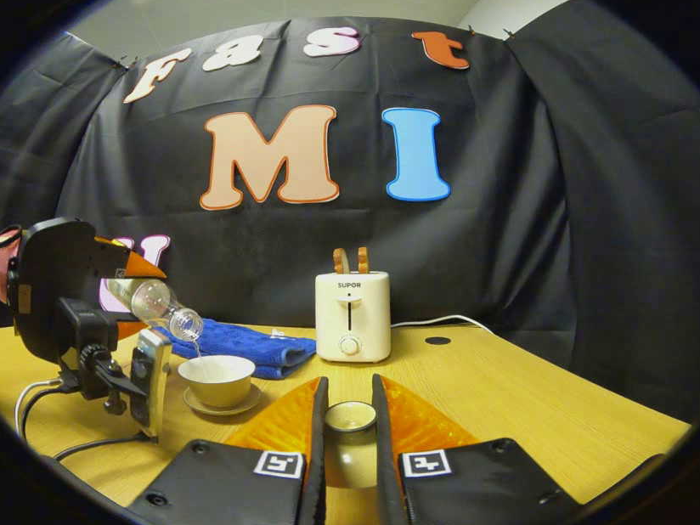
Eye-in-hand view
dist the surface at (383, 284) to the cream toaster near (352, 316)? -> The real-world distance between the surface at (383, 284) and the cream toaster near (352, 316) is approximately 7.7 cm.
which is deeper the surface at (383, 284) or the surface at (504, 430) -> Comparing how far the surface at (383, 284) and the surface at (504, 430) are from the camera, the farther is the surface at (383, 284).
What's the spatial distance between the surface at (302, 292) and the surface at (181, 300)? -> Measured point to point, the surface at (302, 292) and the surface at (181, 300) are 40.3 cm apart.
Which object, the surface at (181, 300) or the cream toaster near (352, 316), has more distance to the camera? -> Depth comparison of the surface at (181, 300) and the cream toaster near (352, 316): the farther is the surface at (181, 300).
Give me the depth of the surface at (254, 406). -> The photo places the surface at (254, 406) at a depth of 27.0 cm.
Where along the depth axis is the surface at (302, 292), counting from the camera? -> The distance from the camera to the surface at (302, 292) comes out to 71.6 cm.
